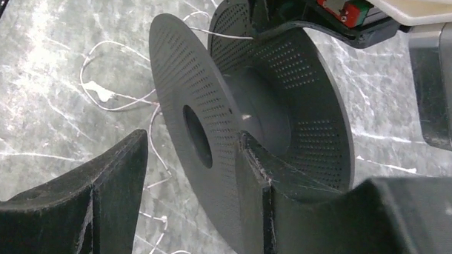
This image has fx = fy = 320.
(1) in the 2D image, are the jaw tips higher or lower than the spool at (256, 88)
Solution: lower
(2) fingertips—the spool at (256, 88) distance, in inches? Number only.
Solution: 4.3
